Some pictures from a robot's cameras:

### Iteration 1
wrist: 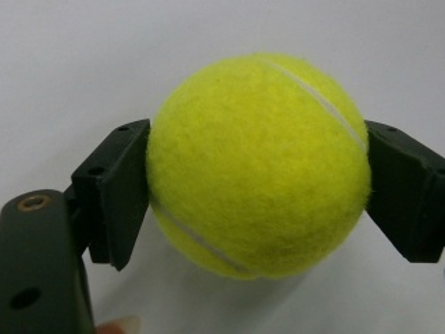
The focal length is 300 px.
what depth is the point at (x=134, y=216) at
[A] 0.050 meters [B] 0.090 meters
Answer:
B
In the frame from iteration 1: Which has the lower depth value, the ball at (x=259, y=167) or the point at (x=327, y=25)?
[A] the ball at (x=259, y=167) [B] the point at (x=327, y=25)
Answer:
A

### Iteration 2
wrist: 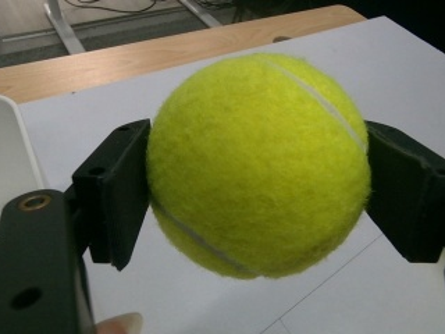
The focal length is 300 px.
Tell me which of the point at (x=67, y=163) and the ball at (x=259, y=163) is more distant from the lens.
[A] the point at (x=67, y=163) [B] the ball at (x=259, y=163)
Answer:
A
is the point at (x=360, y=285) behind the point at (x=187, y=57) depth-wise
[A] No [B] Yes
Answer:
A
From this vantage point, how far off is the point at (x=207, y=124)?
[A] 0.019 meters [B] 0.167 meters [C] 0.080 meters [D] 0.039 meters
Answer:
C
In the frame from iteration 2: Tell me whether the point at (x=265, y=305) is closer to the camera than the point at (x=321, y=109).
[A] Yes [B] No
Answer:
B
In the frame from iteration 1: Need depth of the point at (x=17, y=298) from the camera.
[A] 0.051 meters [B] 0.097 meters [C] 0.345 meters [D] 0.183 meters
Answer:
A

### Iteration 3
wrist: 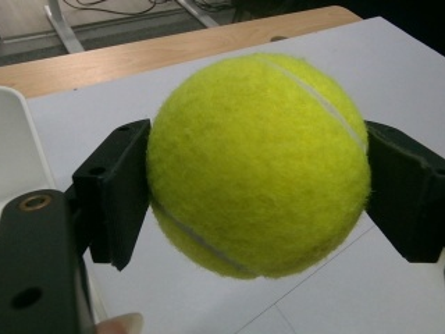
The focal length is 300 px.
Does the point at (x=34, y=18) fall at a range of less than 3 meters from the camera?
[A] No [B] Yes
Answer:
B
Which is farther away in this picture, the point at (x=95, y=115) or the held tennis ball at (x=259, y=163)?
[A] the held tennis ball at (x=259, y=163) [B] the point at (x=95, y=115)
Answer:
B
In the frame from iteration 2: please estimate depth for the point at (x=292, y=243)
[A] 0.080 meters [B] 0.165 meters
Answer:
A
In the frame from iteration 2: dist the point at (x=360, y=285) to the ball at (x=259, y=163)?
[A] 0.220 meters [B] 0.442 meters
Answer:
A
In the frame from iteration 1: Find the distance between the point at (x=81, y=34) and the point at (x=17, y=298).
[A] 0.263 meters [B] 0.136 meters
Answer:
B
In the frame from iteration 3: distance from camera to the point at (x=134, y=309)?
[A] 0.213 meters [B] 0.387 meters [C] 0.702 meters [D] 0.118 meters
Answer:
A
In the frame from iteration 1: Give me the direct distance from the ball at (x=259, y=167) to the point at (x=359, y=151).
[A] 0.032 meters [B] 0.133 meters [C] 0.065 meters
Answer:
A
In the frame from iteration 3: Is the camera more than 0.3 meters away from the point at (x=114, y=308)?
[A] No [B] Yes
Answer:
A
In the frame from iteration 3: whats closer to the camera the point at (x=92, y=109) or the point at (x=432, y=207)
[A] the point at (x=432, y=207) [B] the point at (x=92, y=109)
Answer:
A
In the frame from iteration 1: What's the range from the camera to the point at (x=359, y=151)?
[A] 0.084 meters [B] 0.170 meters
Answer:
A
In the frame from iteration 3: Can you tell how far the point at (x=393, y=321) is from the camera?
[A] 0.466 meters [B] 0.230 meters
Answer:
B
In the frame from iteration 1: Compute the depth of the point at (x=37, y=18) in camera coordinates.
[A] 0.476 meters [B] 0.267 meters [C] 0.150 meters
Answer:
C
